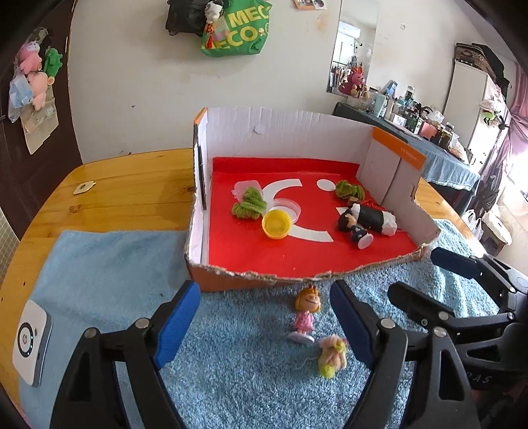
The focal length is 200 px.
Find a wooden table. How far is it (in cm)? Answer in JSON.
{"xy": [115, 197], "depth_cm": 25.8}
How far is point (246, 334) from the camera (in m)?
0.143
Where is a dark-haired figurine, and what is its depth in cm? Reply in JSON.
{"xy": [355, 227], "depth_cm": 21.7}
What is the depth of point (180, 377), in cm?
11.1
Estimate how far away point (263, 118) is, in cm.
26.3
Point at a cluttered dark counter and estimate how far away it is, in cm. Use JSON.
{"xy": [429, 145], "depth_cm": 79.3}
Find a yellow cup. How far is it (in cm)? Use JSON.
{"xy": [276, 223], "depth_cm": 21.3}
